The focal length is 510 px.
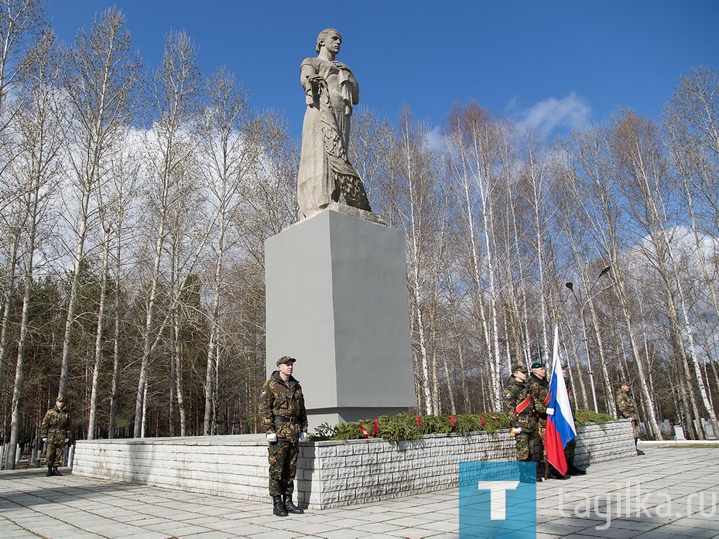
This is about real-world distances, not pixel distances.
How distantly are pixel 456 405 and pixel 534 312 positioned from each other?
61.3 ft

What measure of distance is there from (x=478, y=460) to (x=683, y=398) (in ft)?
78.4

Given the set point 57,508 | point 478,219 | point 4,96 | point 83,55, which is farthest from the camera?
point 478,219

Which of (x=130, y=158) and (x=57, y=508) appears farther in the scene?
(x=130, y=158)

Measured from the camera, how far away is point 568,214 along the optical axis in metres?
25.5

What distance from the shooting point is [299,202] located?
7.90 meters

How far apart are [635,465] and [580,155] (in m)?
19.6

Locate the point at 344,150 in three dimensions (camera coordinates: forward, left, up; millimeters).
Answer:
(8040, 244, 1881)

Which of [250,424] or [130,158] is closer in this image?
[130,158]

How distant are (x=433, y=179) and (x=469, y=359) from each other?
58.5 ft

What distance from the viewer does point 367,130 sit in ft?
71.2

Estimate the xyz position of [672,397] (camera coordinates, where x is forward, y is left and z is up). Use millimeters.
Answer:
(30557, -18804, -7675)

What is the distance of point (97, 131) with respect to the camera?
17203 mm

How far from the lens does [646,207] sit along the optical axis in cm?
2267

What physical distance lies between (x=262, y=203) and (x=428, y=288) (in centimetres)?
782

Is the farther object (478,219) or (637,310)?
(637,310)

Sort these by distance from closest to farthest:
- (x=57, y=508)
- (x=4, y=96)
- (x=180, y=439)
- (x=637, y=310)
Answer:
(x=57, y=508) < (x=180, y=439) < (x=4, y=96) < (x=637, y=310)

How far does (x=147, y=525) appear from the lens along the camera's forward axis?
487 centimetres

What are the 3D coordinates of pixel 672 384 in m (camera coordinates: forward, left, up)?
(28.72, -17.72, -6.51)

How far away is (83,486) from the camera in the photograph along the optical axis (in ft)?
30.2

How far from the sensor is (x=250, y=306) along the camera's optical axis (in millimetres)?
20008

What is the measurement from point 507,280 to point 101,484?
18.2m

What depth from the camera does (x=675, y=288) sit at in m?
24.1
